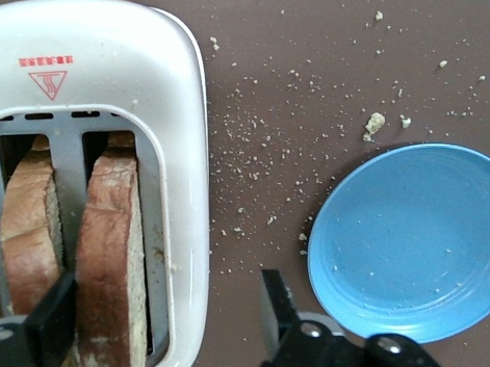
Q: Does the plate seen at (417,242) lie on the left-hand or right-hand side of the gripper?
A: right
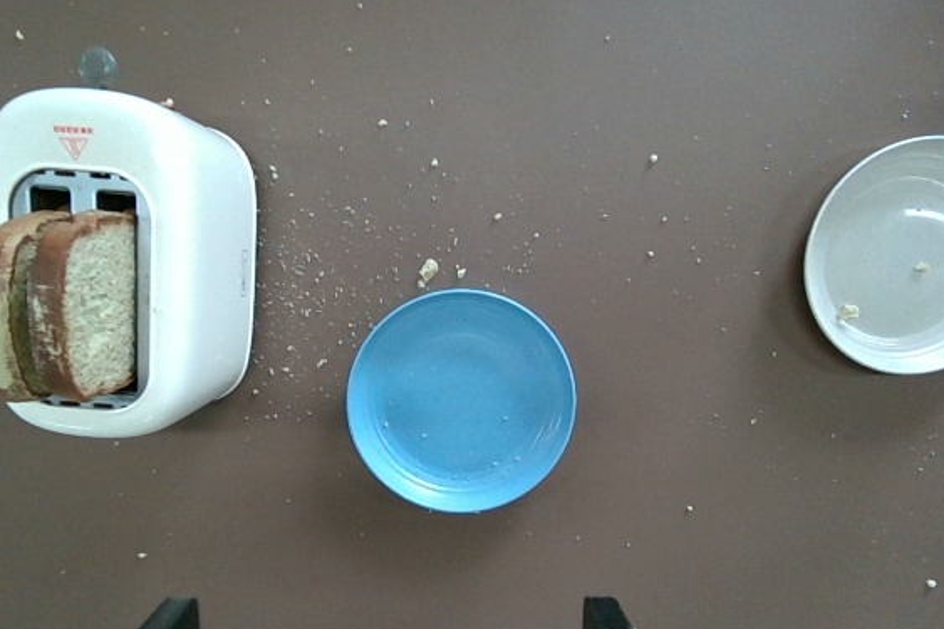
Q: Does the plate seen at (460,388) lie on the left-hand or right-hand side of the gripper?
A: right
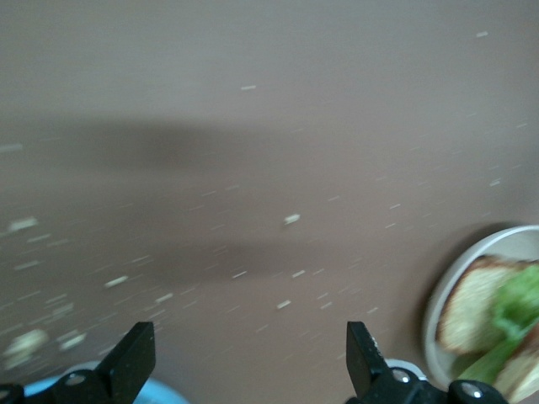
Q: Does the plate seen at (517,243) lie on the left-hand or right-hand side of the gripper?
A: right
